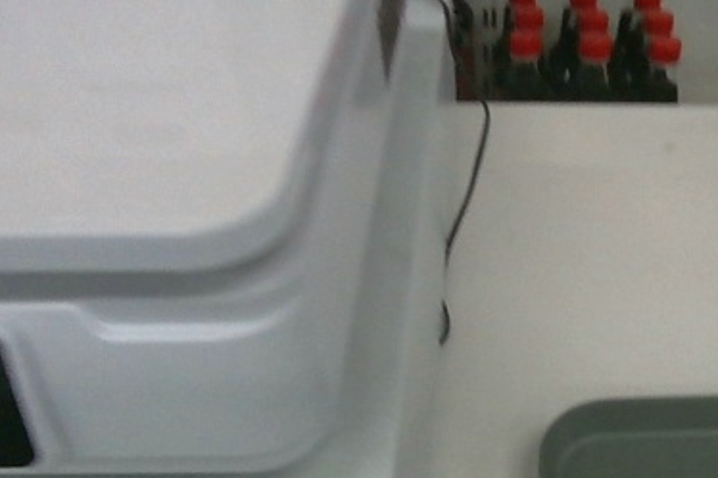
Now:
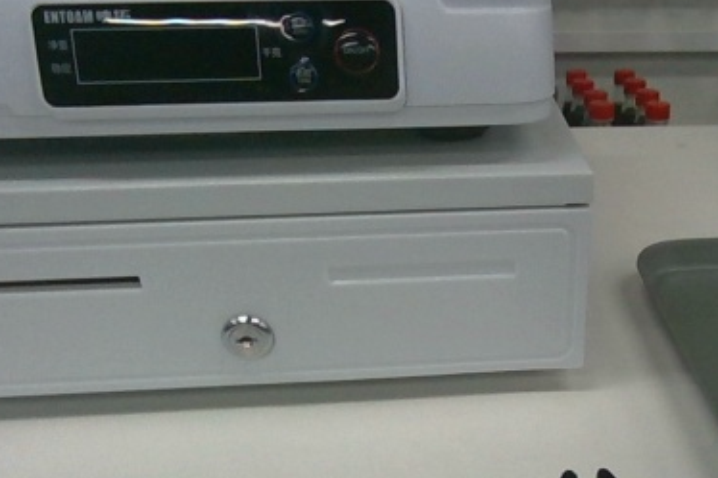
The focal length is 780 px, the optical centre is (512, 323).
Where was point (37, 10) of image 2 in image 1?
out of view
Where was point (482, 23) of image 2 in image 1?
[170, 352]
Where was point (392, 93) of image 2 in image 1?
[26, 458]
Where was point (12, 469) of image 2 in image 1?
out of view
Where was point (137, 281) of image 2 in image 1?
out of view
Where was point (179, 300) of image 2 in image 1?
out of view
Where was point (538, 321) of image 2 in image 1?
out of view
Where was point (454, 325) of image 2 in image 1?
out of view
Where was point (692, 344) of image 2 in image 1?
out of view
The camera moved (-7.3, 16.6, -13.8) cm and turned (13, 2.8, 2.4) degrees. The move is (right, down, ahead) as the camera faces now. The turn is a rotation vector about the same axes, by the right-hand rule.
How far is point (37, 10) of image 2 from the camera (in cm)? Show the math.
In image 1: out of view, so can't triangulate
Depth by eye ≈ 28.1 cm
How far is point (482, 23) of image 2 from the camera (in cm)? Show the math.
In image 1: (170, 352)
Lens distortion: small
Without the rotation = (170, 352) rotated by (-13, -2.8, -2.4) degrees = (115, 553)
Parallax in y = 553 - 23 = 530 px
Pixels from centre = 553 - 323 = 230 px
Depth = (focal length * move down - pixels from centre * move ahead) / parallax = (780 * 16.6 - 230 * (-13.8)) / 530 = (12948 - (-3174)) / 530 = 16122 / 530 = 30.4 cm
